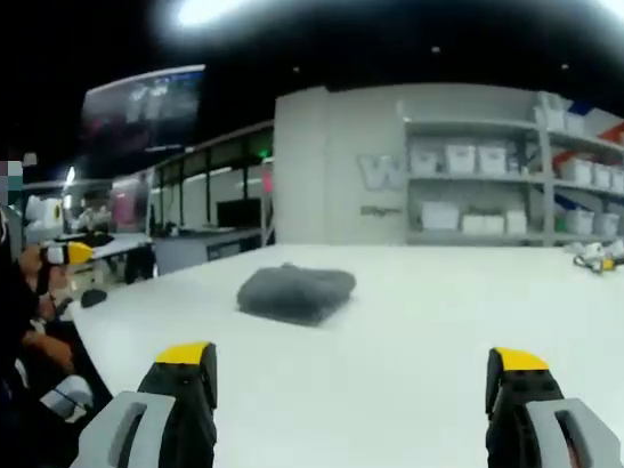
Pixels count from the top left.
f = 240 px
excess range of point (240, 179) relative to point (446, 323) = 12 ft
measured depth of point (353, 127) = 9 ft
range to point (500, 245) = 7 ft
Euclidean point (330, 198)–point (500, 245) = 7 ft
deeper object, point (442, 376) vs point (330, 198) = Point (330, 198)
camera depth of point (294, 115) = 10 ft
